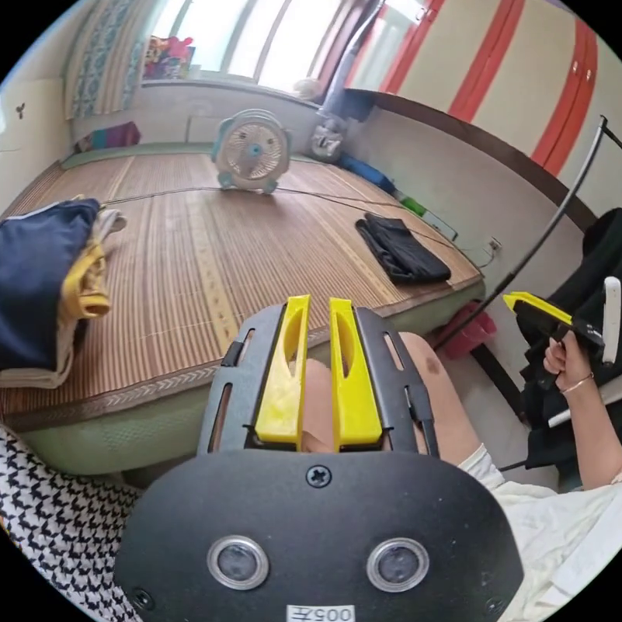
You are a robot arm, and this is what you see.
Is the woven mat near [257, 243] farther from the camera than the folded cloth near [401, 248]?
No.

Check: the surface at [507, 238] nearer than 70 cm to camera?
No.

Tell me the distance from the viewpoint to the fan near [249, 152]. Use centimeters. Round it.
72 cm.

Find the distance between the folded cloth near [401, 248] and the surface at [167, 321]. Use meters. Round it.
0.82 m.

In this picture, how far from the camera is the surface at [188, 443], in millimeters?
307 mm.

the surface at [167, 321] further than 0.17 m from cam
Yes.

